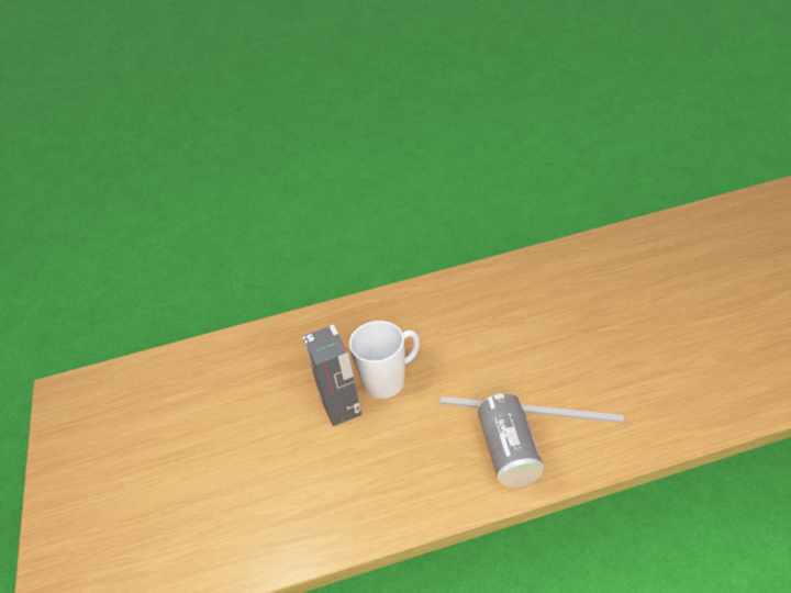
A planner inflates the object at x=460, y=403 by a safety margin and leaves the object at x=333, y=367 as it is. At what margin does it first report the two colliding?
12.4 cm.
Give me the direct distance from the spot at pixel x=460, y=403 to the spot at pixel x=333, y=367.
21.8 cm.
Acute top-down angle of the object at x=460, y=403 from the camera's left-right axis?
12 deg.
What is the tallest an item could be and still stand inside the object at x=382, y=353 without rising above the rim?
9.4 cm.
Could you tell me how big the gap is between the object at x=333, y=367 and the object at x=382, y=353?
1.4 cm.
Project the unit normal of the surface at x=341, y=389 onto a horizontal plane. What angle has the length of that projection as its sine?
90 deg.
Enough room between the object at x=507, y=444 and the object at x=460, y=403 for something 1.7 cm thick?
No.
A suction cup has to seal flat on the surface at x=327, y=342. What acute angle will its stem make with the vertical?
0 deg.
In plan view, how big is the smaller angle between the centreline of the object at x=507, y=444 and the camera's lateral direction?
81 deg.
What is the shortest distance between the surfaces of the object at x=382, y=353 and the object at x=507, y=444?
13.4 cm.
